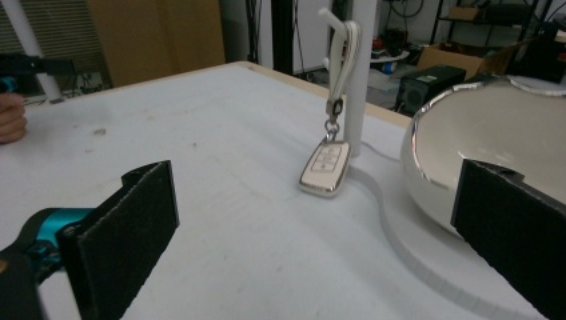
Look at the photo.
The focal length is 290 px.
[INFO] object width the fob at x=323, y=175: 0.043 m
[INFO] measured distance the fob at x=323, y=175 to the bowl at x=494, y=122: 0.155 m
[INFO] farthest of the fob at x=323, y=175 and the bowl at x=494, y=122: the fob
